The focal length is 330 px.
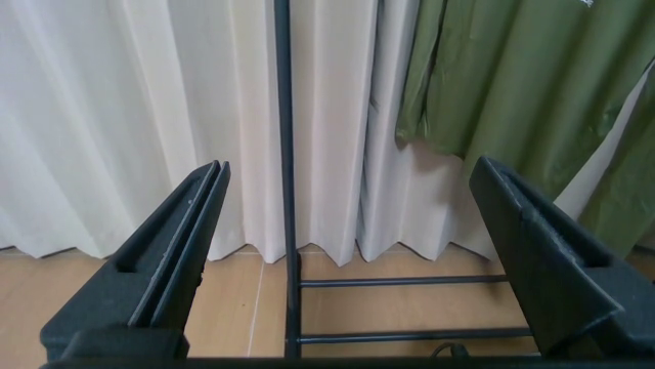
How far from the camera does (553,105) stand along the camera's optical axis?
533 millimetres

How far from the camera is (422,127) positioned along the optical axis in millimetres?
762

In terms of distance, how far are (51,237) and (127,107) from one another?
52.8 centimetres

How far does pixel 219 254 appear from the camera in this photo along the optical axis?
0.99 meters

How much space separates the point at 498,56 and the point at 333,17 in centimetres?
32.3

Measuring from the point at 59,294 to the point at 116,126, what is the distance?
0.53m

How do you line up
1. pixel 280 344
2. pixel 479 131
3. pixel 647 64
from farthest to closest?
1. pixel 280 344
2. pixel 479 131
3. pixel 647 64

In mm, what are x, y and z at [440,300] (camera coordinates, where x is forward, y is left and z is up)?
(924, -331, -325)

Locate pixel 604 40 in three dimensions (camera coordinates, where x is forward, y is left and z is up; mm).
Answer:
(458, -393, 199)

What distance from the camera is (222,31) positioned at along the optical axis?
679 mm

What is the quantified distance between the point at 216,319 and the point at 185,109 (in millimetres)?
541

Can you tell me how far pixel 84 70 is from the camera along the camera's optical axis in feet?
2.22

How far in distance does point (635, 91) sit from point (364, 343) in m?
0.72

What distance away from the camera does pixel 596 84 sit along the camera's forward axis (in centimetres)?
48.0

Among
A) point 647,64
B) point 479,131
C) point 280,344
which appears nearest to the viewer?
point 647,64

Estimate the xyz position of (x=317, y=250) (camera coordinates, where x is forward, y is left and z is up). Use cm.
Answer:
(105.5, 1.2, -20.9)

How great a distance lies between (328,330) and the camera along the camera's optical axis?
2.815 ft

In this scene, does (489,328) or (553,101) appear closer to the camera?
(553,101)

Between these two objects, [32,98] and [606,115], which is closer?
[606,115]

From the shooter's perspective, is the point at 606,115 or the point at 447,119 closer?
the point at 606,115

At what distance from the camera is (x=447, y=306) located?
0.91 metres

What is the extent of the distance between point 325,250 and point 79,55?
2.492ft

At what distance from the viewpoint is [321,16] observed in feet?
2.24
